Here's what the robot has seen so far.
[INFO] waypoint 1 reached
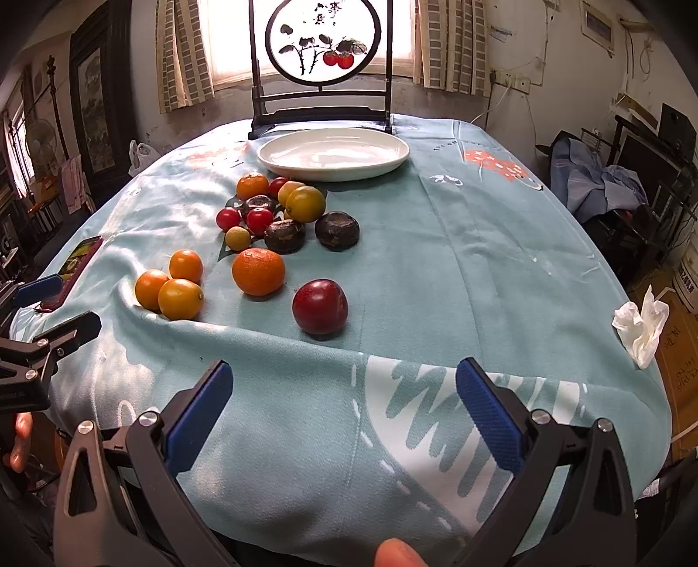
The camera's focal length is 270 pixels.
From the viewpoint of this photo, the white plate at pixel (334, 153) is 448 millimeters away.
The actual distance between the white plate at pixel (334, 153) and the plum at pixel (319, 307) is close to 372 millimeters.
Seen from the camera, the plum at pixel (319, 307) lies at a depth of 175 millimeters.
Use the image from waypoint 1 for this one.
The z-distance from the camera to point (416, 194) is 341 millimeters.
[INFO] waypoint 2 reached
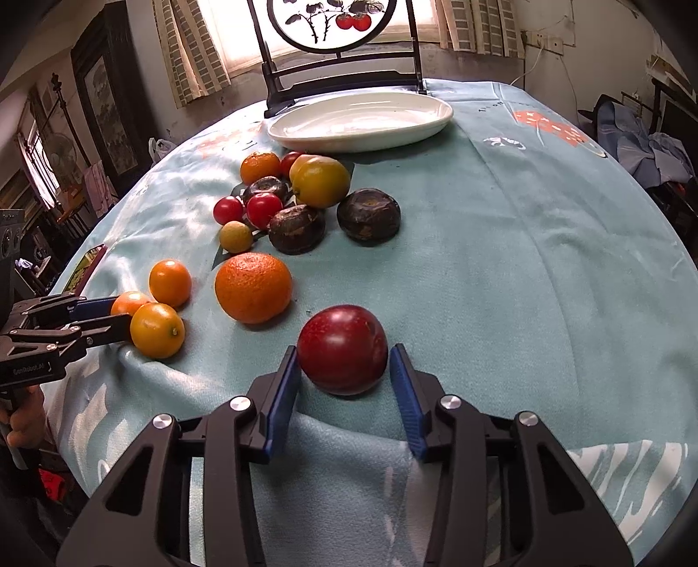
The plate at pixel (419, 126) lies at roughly 234 millimeters from the camera.
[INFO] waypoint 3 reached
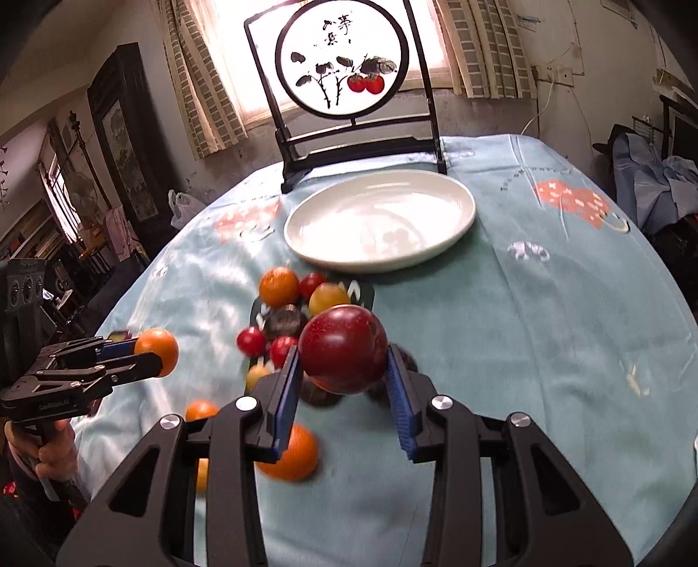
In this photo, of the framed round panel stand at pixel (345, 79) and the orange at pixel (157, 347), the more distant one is the framed round panel stand.
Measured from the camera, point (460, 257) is 274 millimeters away.
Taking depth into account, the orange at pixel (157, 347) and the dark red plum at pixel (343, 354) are 149 millimeters apart.
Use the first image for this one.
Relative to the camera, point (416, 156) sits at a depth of 425 millimeters.
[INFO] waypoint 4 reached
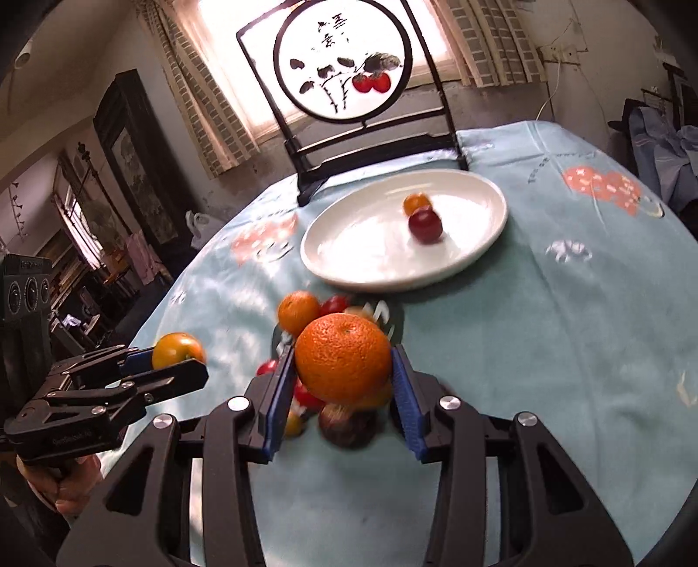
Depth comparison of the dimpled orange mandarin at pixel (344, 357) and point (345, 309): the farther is point (345, 309).
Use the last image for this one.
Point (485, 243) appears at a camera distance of 211 millimeters.
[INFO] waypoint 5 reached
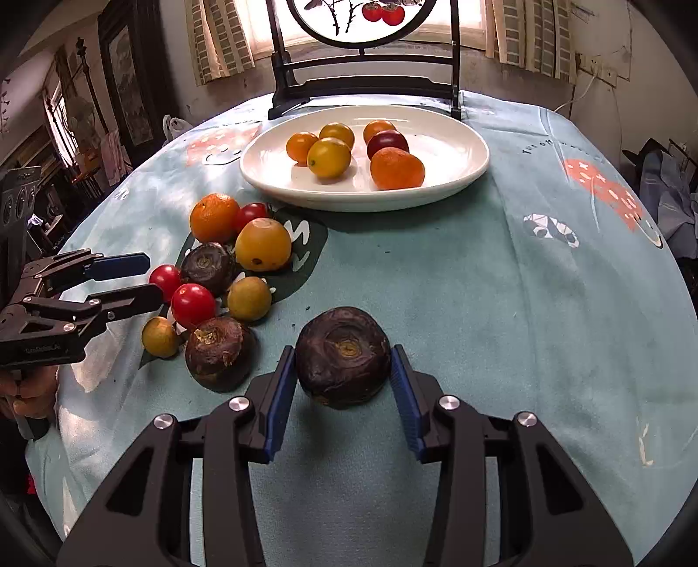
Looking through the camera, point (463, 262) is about 166 millimeters away.
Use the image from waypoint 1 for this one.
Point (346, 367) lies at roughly 150 millimeters from the camera.
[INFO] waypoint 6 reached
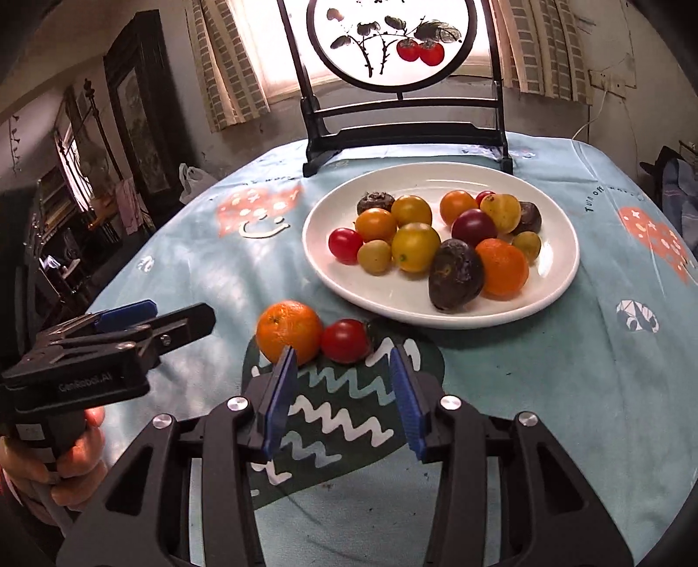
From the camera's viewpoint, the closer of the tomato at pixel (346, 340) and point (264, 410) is point (264, 410).
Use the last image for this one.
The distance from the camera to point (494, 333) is 161 millimeters.
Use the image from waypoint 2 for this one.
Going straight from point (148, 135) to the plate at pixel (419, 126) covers 1743 millimeters.
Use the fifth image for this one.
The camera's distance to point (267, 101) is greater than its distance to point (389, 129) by 331 millimeters.
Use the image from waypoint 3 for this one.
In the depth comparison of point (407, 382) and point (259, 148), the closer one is point (407, 382).
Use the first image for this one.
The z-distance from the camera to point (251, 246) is 273 millimeters.
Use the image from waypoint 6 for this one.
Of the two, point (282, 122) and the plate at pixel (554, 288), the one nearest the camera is the plate at pixel (554, 288).
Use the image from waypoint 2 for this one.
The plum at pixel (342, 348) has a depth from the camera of 97 millimeters.
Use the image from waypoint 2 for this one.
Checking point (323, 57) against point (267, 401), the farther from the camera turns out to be point (323, 57).
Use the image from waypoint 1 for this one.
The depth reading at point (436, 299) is 210 millimeters.
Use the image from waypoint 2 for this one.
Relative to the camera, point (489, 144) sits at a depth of 230 millimeters.
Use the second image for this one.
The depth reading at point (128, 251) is 258 millimeters.
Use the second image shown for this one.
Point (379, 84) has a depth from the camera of 472 millimeters.
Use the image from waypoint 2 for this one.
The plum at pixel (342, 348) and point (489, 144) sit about 269 millimeters from each other.
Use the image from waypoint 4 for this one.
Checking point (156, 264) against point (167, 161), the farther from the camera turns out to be point (156, 264).
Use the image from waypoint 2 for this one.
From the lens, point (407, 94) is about 360 millimeters away.
